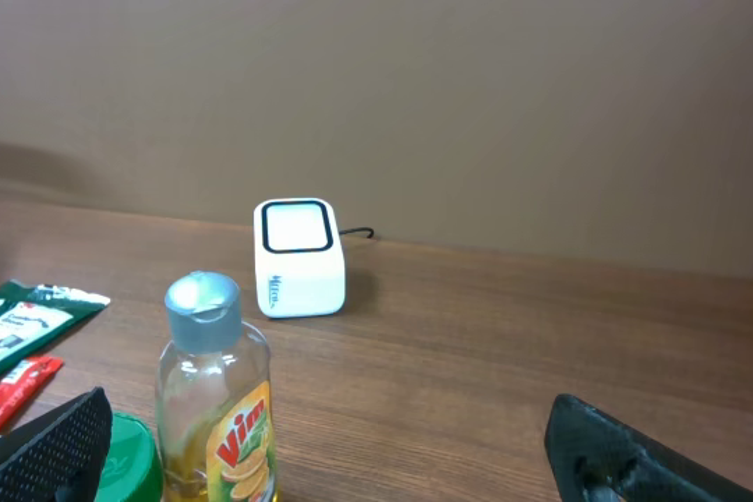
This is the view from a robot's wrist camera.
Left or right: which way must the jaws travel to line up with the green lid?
Left.
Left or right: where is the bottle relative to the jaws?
Left.
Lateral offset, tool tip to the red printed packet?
0.249 metres left.
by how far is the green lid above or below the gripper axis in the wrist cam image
0.106 metres down.
